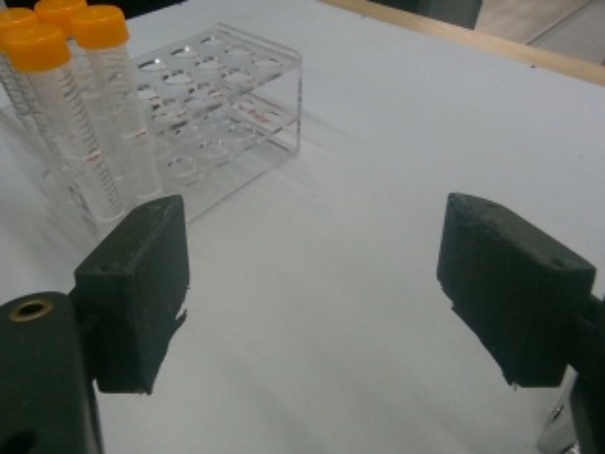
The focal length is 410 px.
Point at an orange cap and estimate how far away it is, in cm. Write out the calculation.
Position in the image: (101, 31)
Opposite edges: (72, 27), (125, 27)
Apparent size = 125 - 72 = 53 px
Actual size ≈ 1.9 cm
Depth = focal length * actual size / apparent size = 410 * 1.9 / 53 = 14.7 cm
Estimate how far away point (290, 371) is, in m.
0.184
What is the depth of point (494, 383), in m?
0.179
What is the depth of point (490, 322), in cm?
8.3
